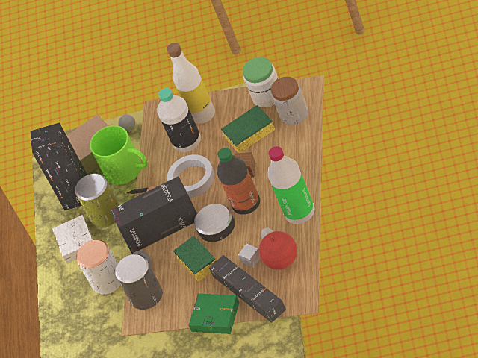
Input: distance from camera to the box at pixel (154, 215)? Use centimeters. Roughly is fine. Digits only.
Output: 412
Input: For this image, determine the depth of the can at pixel (214, 222). Use centimeters. Roughly is fine. Digits only.
Output: 413
Input: Checking: how far is the point at (302, 276) from my camera right now? Use centimeters. Roughly is fine. Digits only.
Output: 402
